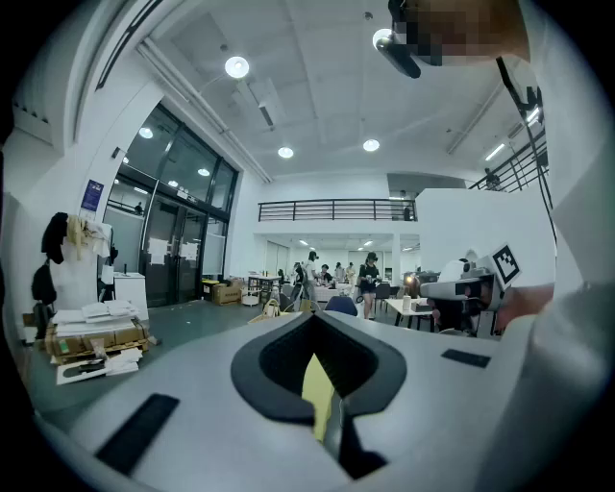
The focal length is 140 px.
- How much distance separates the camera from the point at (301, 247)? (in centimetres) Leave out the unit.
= 702.1
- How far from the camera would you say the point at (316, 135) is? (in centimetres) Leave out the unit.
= 411.7
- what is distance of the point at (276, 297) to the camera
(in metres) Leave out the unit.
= 1.143
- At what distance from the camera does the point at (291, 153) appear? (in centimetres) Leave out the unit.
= 449.1
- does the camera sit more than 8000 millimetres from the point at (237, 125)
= no
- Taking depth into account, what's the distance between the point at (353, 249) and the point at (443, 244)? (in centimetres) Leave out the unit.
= 382.3
